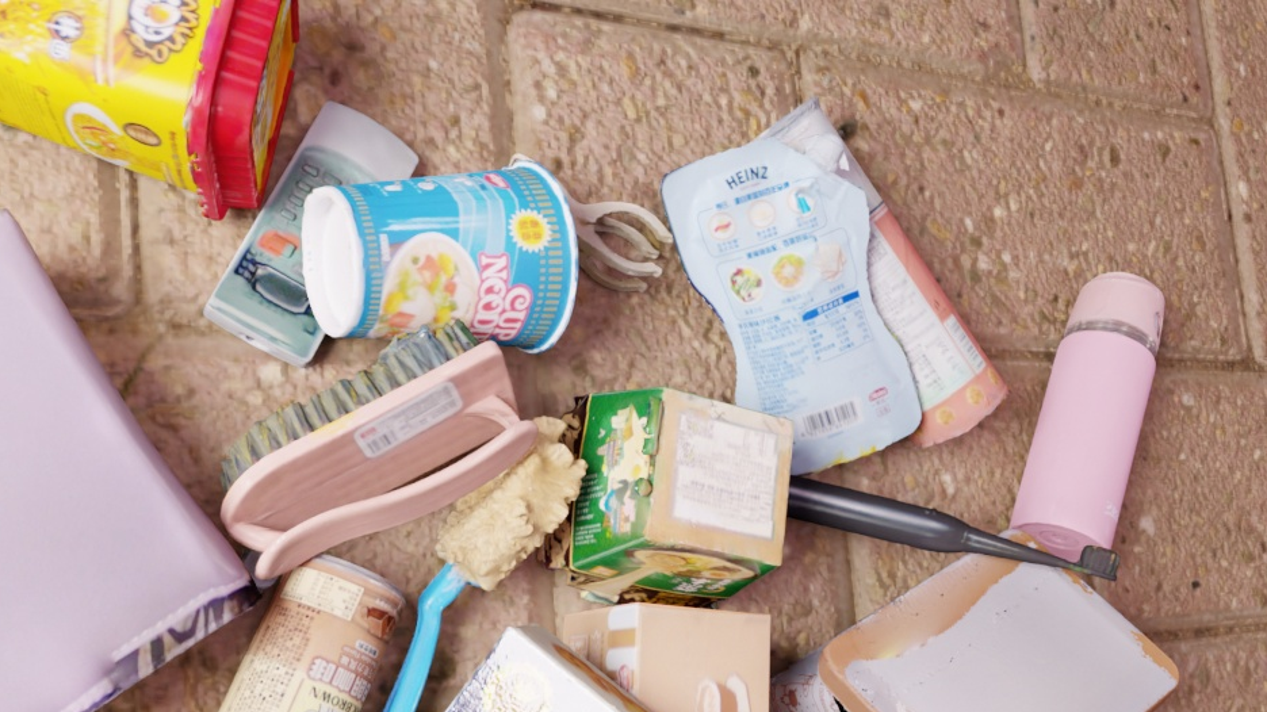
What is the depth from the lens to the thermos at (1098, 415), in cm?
84.2
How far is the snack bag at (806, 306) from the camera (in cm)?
71.2
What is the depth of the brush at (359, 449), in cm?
57.4
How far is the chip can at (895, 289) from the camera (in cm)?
75.7
